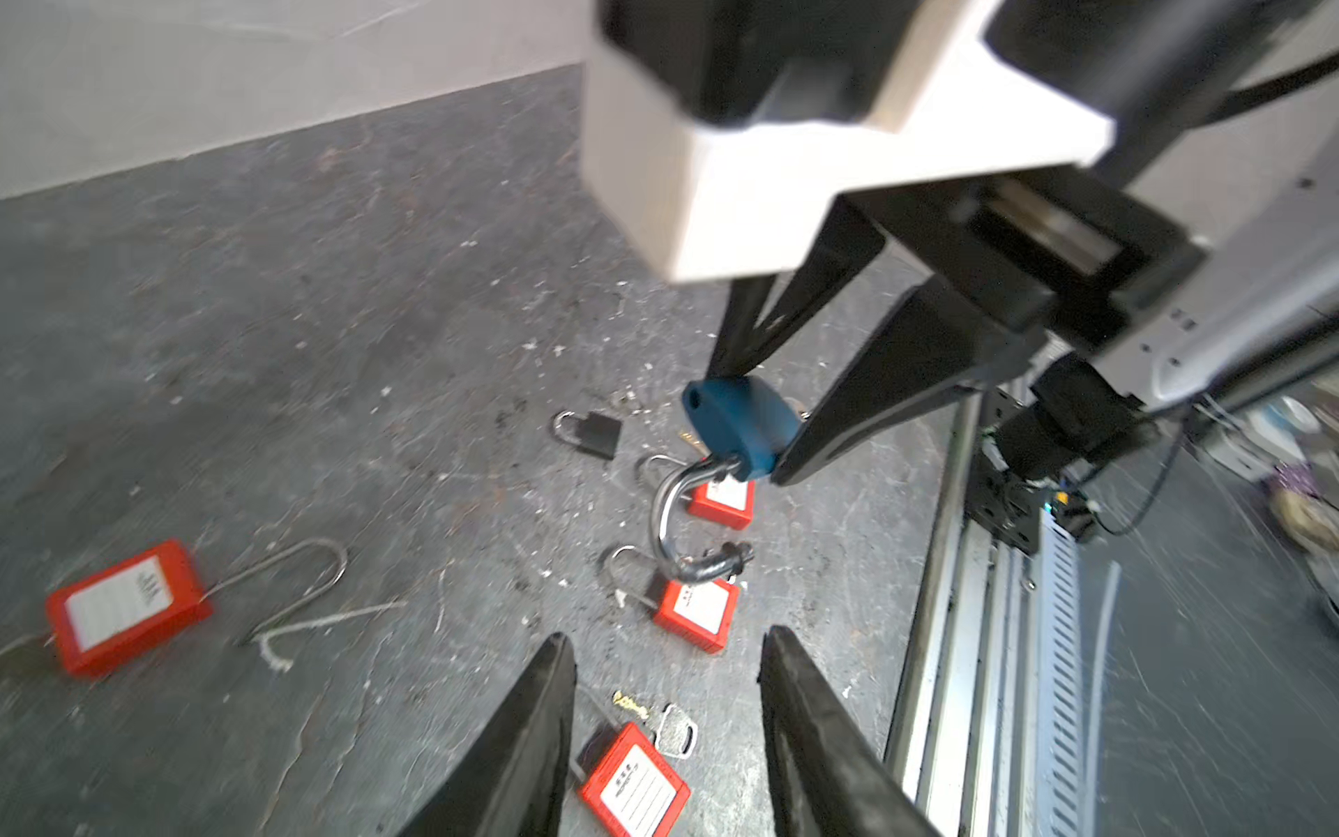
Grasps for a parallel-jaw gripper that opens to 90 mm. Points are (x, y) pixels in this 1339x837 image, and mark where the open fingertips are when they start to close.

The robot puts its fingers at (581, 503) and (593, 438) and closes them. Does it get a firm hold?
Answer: No

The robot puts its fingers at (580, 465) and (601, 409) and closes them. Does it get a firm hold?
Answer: Yes

